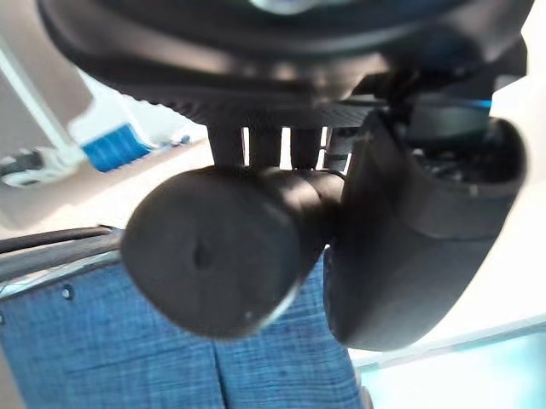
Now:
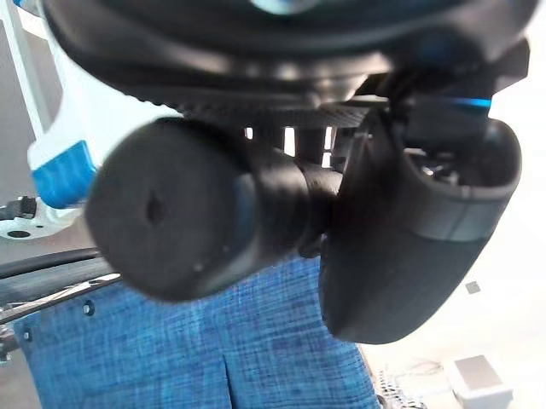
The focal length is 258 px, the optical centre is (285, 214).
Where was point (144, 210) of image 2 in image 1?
moved
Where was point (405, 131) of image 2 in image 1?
on the gripper
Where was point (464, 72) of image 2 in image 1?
on the gripper
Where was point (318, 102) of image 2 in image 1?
on the gripper
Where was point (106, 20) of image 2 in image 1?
on the gripper
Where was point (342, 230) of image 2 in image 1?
on the gripper
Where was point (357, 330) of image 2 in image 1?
on the gripper
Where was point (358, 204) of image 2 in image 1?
on the gripper
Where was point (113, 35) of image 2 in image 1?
on the gripper
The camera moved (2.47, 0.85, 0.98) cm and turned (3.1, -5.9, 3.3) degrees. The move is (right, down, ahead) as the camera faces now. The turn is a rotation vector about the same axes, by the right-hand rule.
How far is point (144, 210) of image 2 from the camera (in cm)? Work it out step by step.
In image 1: it moved, so can't triangulate
Depth by eye ~ 4.7 cm
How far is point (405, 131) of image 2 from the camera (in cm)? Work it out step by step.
In image 1: it moves with the camera, so can't triangulate
Depth by eye ~ 5.5 cm
